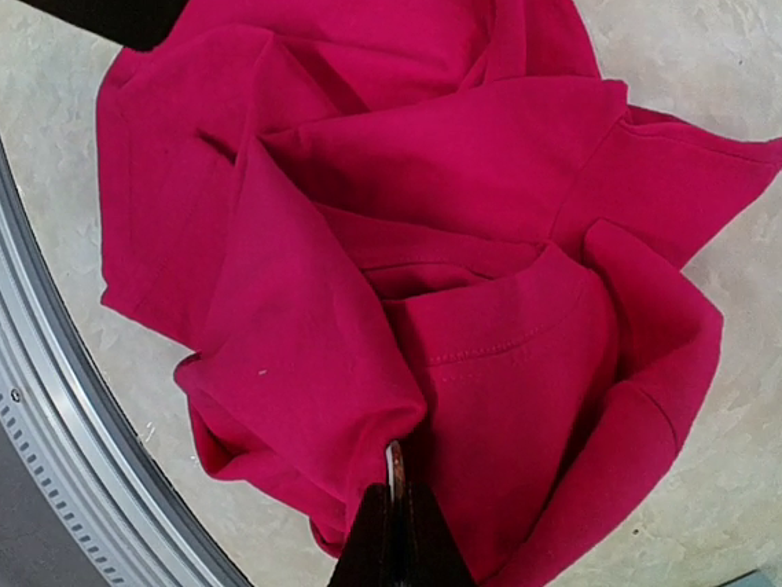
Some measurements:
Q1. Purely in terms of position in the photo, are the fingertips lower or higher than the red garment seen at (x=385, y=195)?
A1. Lower

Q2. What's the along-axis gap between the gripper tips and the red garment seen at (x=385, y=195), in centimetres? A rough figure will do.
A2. Approx. 11 centimetres

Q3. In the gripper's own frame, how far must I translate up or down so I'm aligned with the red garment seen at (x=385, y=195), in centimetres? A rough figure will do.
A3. Up: 3 centimetres

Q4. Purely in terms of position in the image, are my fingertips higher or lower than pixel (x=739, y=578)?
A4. Higher

